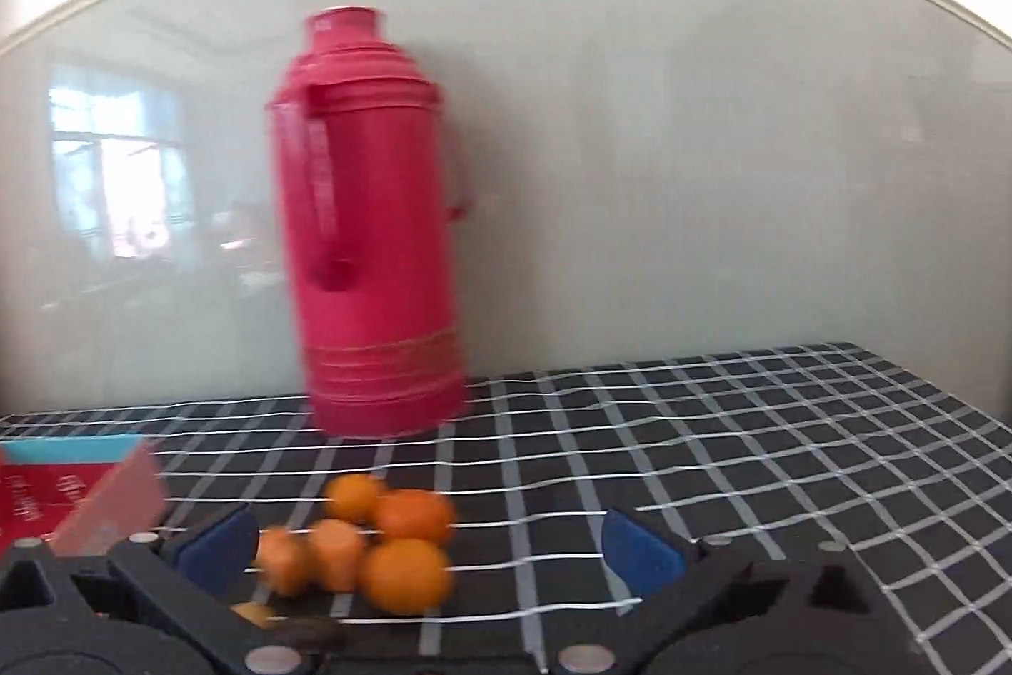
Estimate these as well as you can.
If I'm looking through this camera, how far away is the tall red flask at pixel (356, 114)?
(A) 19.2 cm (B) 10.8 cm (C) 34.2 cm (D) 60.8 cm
(C)

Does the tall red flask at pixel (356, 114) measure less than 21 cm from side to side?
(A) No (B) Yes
(B)

